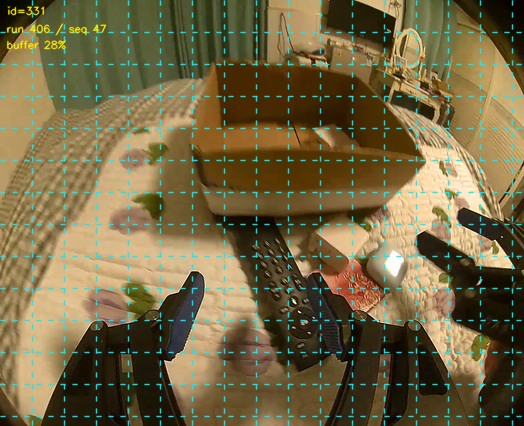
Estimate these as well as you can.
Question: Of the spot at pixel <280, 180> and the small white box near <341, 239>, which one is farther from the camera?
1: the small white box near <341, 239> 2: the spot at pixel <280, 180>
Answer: 1

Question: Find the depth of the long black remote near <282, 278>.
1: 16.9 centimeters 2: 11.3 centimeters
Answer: 1

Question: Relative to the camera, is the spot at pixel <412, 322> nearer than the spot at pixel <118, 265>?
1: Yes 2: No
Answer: 1

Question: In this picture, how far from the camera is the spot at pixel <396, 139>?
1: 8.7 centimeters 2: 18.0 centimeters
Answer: 2

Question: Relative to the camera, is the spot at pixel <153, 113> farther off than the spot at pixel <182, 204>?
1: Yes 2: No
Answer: 1

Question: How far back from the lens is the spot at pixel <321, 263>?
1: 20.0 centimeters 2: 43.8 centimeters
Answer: 1

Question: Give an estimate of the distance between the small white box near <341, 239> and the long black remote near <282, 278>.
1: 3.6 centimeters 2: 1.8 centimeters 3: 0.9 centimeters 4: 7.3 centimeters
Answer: 4

